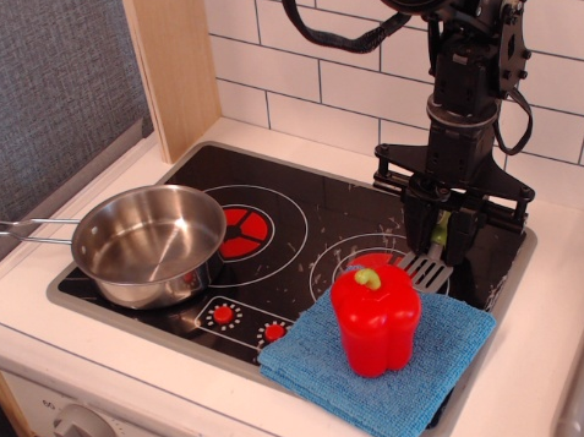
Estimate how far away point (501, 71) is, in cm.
38.9
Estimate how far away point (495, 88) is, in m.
0.406
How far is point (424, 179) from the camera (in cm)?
46.5
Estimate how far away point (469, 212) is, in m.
0.451
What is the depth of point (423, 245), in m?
0.496
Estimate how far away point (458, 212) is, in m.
0.454
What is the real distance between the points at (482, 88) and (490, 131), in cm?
5.0
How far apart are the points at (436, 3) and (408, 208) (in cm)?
17.3
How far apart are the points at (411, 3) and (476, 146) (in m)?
0.134
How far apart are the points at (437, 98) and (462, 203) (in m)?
0.073
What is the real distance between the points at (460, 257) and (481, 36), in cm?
15.1
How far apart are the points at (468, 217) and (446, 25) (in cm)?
12.0
